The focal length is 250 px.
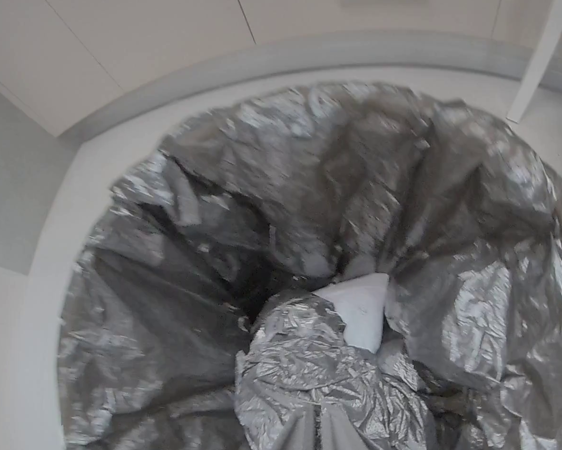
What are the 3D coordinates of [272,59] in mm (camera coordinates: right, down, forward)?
(-27, -391, 547)

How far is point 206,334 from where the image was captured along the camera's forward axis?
0.428 feet

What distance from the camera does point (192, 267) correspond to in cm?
13.1

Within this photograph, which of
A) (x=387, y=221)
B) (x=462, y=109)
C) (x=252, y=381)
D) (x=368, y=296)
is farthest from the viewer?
(x=368, y=296)

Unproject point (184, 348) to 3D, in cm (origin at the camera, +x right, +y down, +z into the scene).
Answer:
(-5.3, 6.3, 11.7)

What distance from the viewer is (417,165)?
103 millimetres

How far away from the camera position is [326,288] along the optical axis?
16.2 centimetres

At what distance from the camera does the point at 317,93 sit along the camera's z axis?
10.2 centimetres

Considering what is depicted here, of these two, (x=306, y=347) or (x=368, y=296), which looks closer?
(x=306, y=347)

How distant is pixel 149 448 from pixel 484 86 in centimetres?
72.2

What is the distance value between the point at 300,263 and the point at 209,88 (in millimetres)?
667

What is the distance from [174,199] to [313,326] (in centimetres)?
9.1

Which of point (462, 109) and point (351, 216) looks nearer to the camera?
point (462, 109)

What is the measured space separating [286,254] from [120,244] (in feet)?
0.29

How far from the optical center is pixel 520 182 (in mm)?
65

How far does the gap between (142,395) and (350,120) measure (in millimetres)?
153

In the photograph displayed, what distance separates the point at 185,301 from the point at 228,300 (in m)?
0.03

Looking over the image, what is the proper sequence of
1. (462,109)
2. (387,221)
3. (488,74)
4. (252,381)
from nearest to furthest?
(462,109), (252,381), (387,221), (488,74)

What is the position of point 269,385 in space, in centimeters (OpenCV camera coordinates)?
(-0.7, 7.2, 9.7)

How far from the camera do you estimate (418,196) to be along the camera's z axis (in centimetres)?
11.0

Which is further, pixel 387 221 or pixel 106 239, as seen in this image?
pixel 387 221

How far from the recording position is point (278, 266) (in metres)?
0.16

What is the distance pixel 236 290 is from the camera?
0.16 meters
